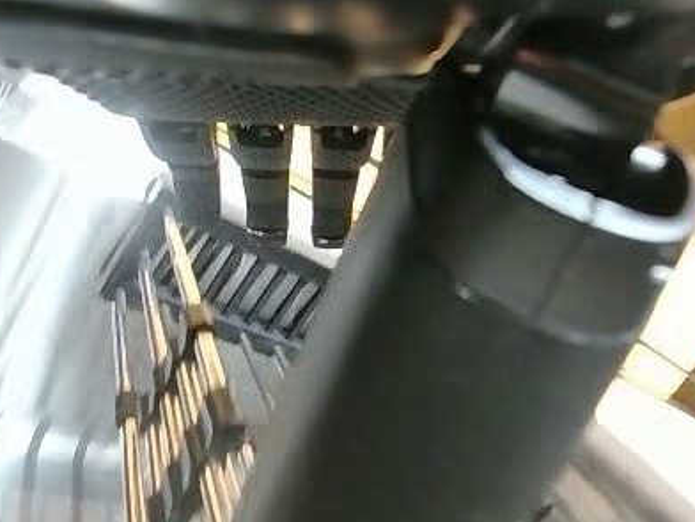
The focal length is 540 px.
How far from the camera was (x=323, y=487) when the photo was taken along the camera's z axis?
0.232ft

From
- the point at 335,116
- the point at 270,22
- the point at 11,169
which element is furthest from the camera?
the point at 11,169

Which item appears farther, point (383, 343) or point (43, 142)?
point (43, 142)

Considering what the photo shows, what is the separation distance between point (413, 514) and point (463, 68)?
54 mm

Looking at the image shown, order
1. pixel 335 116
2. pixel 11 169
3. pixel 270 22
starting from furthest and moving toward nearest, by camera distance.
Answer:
1. pixel 11 169
2. pixel 335 116
3. pixel 270 22

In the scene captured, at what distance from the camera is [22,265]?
0.313 meters

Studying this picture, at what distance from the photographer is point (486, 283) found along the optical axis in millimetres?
57

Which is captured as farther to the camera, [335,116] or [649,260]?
[335,116]

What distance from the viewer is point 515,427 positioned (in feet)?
0.202

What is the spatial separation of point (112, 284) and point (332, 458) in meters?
0.301

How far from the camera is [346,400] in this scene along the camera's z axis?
2.59 inches

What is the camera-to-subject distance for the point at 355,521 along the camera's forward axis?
7.1cm

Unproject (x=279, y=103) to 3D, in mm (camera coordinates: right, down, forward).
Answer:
(-10, -22, 77)

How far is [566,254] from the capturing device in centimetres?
5.4

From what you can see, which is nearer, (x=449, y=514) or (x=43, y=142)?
(x=449, y=514)

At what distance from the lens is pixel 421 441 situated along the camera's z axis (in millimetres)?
64

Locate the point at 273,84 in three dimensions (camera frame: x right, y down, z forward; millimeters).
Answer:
(-10, -23, 72)

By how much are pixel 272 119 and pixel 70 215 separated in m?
0.271

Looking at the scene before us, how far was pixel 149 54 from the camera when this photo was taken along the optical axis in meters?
0.060

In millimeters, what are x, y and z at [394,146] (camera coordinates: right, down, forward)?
(6, -14, 66)
